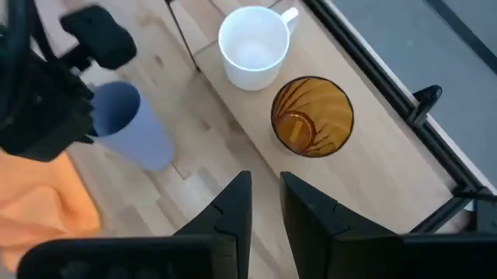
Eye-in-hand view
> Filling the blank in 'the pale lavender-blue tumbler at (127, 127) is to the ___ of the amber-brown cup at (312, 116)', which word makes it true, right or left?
Left.
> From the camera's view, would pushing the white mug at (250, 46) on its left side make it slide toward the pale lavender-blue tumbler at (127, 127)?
No.
